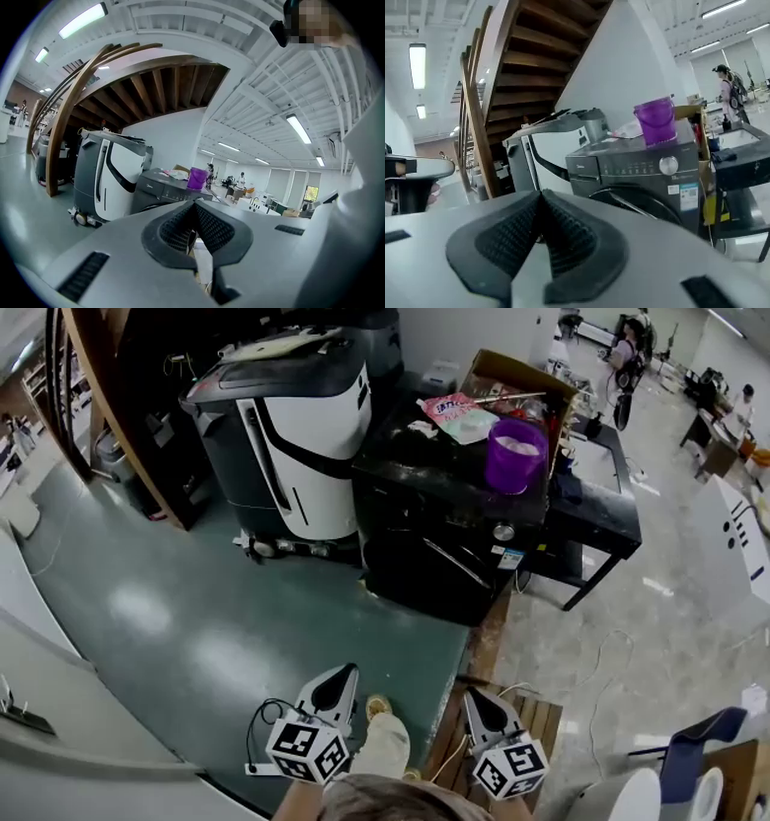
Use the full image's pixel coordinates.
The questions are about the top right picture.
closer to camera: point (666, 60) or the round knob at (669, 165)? The round knob at (669, 165).
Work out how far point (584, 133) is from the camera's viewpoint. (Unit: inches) ~49.4 in.
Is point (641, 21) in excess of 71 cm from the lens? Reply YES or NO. YES.
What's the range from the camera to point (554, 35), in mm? ~1350 mm.
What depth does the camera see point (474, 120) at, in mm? ~1496 mm.
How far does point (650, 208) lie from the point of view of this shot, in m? ~0.593 m.
